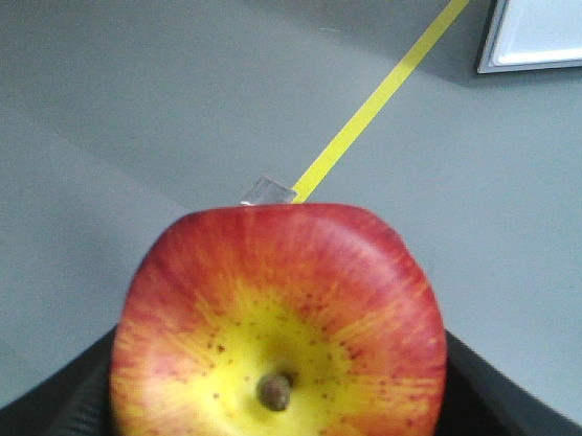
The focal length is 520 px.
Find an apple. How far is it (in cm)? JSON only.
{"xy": [278, 363], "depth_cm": 10.5}
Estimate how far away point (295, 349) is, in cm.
10.5
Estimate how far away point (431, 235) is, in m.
1.283
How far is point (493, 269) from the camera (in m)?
1.220
